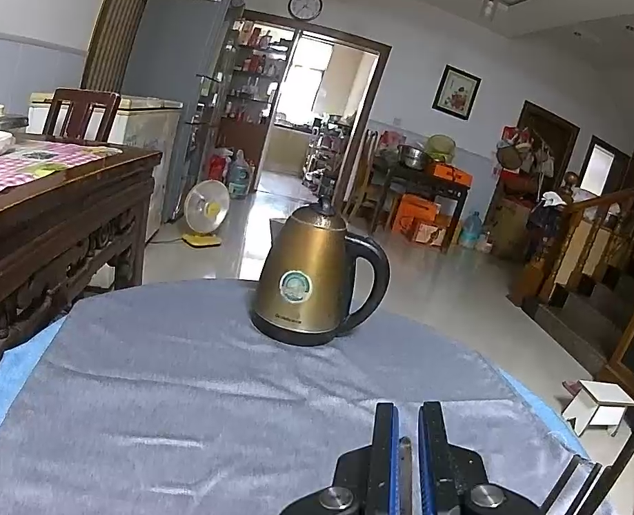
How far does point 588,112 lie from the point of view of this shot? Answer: 4.40 m
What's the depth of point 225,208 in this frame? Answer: 2.74 m
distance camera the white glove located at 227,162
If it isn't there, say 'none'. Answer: none
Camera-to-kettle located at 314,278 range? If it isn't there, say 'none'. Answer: 0.65 m
